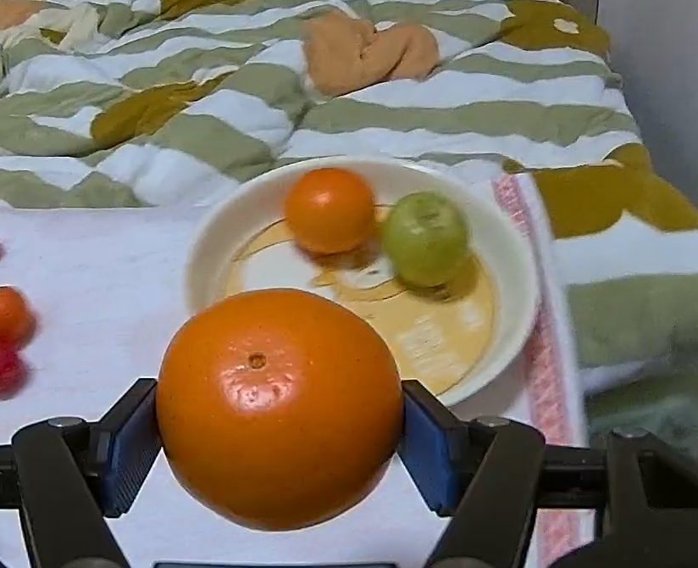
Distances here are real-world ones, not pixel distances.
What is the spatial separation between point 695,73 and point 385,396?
998mm

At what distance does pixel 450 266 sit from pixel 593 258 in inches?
9.75

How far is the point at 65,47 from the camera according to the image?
1015 mm

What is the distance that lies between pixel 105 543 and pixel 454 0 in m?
1.202

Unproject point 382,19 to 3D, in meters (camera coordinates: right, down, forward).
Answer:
(0.068, -0.468, 1.060)

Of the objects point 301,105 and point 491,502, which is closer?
point 491,502

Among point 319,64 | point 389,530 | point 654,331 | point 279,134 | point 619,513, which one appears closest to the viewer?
point 619,513

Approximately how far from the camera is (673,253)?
1.700ft

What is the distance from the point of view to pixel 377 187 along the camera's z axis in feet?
1.360

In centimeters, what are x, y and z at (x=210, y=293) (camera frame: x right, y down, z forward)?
(-7.9, 0.6, 35.7)

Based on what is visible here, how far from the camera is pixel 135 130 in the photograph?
2.646ft

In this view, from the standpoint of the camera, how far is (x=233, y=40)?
0.985 metres

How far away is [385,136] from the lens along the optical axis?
2.684ft

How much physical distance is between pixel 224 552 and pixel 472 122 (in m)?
0.686

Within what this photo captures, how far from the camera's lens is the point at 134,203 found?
676mm

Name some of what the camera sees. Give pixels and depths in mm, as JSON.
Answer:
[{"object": "plate", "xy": [507, 331], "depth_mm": 334}, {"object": "orange", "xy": [276, 408], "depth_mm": 114}]

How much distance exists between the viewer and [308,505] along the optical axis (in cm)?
11.7

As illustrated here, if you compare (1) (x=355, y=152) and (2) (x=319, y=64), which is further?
(2) (x=319, y=64)
